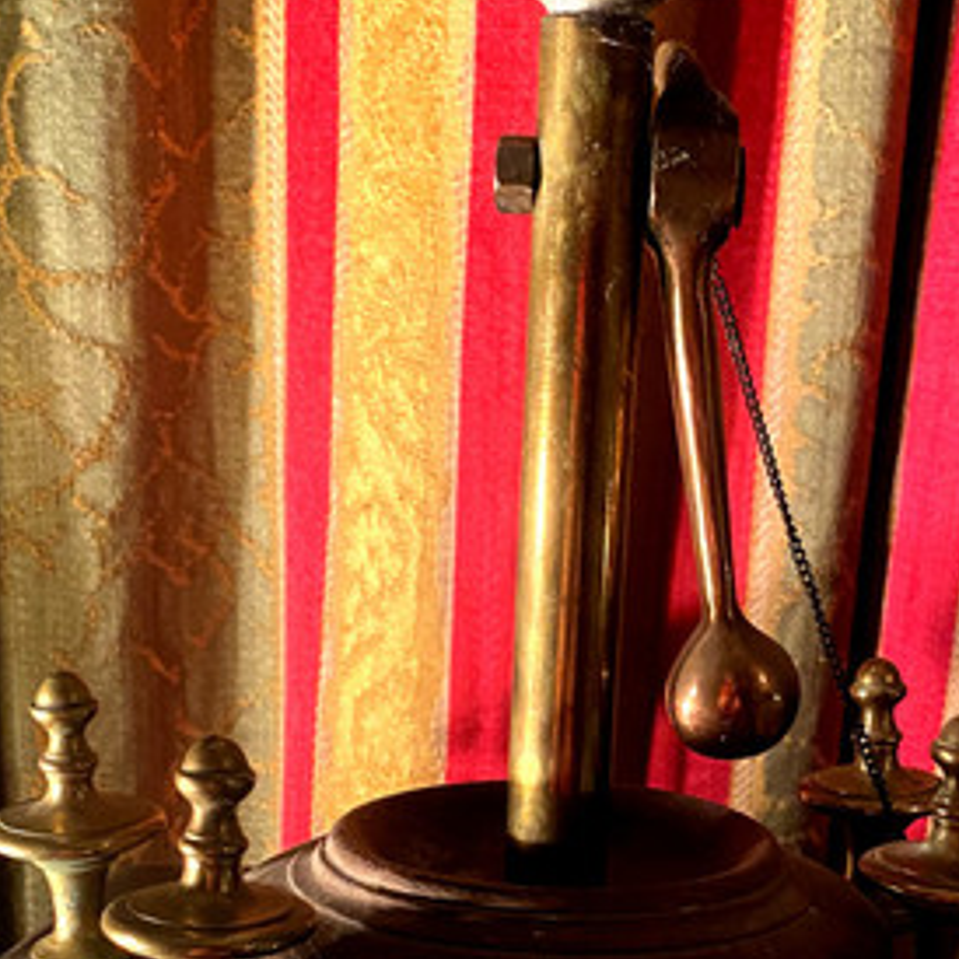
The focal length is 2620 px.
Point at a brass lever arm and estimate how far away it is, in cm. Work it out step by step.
Location: (684, 243)
Edges: (677, 47), (733, 754)
Apparent size = sqrt((733 - 677)^2 + (754 - 47)^2) = 709 px
True size: about 14.7 cm
Distance from the camera = focal length * true size / apparent size = 2620 * 14.7 / 709 = 54.3 cm
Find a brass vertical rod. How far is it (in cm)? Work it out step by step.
Location: (579, 435)
Edges: (551, 876), (600, 15)
Apparent size = sqrt((600 - 551)^2 + (876 - 15)^2) = 862 px
True size: about 18.2 cm
Distance from the camera = focal length * true size / apparent size = 2620 * 18.2 / 862 = 55.3 cm
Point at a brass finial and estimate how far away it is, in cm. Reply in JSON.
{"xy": [208, 929], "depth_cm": 50.8}
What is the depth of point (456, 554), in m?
0.760
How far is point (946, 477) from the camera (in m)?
0.763
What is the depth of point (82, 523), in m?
0.731
